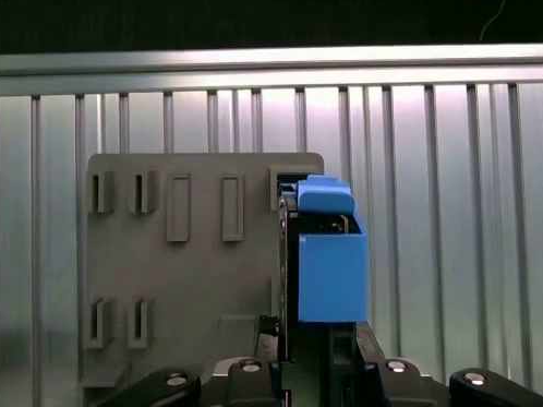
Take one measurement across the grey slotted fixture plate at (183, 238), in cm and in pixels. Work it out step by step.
Actual span ≈ 18.6 cm
Edge pixels: (202, 154), (202, 372)
Span in pixels = 372 - 154 = 218 px
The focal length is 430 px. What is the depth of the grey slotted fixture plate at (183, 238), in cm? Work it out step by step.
Distance = focal length × actual span / span in pixels = 430 × 18.6 / 218 = 36.7 cm
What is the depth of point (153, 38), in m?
1.19
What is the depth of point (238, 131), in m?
0.39
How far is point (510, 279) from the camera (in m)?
0.39
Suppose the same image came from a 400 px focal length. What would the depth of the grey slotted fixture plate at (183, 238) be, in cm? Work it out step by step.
Distance = focal length × actual span / span in pixels = 400 × 18.6 / 218 = 34.1 cm
